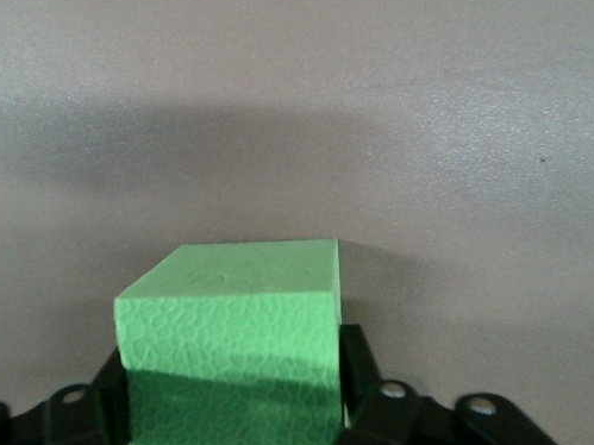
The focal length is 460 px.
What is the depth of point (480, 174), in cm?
16.5
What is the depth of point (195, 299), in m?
0.12
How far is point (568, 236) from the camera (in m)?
0.16
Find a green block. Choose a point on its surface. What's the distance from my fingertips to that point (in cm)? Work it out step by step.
Where the fingertips would meet: pixel (246, 342), depth ≈ 16.4 cm
Green block: pixel (227, 327), depth ≈ 11.9 cm
Forward = object depth - fingertip depth = 11.9 - 16.4 = -4.5 cm
Right of the fingertips ≈ -0.2 cm
Down from the fingertips ≈ -2.0 cm
Total distance = √(forward² + right² + down²) = √((-4.5)² + (-0.2)² + (-2.0)²) = 4.9 cm
